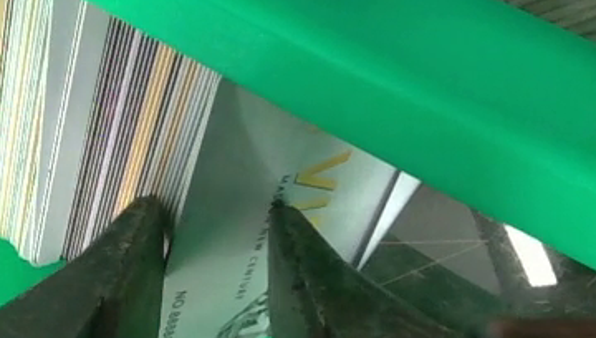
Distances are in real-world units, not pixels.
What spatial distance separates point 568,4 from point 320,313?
0.092m

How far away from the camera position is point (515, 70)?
0.380ft

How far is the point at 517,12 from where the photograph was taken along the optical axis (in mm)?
146

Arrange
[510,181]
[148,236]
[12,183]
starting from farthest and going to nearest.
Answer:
[12,183], [148,236], [510,181]

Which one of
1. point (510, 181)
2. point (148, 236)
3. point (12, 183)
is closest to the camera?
point (510, 181)

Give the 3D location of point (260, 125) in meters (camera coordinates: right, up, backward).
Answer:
(-0.007, 0.008, -0.130)

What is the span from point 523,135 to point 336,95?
0.023 metres

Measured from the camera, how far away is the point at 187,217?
13.5cm

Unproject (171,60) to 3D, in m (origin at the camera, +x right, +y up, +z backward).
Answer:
(-0.021, 0.018, -0.119)

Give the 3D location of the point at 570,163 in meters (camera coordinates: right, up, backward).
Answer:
(0.032, 0.001, -0.088)

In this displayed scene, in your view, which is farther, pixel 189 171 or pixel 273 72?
pixel 189 171

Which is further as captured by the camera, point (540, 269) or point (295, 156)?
point (540, 269)

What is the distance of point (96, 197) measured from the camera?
14.3 centimetres

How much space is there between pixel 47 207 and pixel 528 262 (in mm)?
106

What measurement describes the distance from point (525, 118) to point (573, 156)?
0.011 meters

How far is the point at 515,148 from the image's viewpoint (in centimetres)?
8.9

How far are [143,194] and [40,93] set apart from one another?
28mm

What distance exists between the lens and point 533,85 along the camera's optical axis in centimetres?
11.2

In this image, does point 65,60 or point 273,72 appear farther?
point 65,60

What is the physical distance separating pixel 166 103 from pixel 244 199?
0.027m

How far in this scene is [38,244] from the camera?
0.157m

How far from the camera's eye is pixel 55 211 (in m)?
0.150

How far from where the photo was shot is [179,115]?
12.4 centimetres
